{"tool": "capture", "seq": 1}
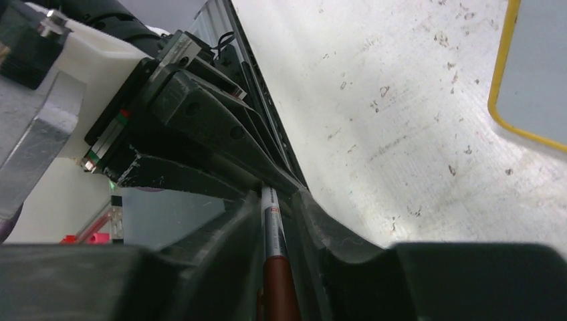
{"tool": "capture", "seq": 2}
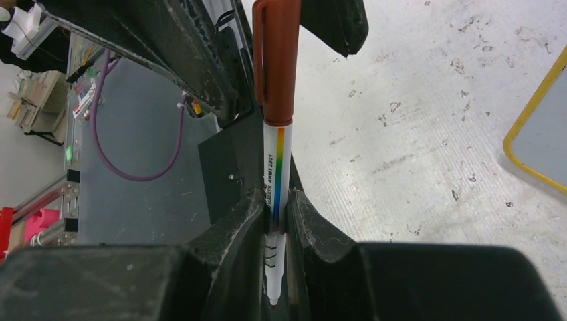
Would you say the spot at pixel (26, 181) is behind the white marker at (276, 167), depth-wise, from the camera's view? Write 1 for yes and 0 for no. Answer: 1
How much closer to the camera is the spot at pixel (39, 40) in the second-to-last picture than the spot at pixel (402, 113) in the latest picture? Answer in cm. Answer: 26.6cm
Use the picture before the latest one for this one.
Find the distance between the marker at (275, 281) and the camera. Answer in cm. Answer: 9.8cm
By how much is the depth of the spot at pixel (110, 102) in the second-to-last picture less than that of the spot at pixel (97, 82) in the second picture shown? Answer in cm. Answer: 62.6cm
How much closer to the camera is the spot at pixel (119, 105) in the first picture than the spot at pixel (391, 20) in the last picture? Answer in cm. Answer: 25.2cm
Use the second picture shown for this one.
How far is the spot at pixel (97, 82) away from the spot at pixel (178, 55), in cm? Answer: 82.3cm
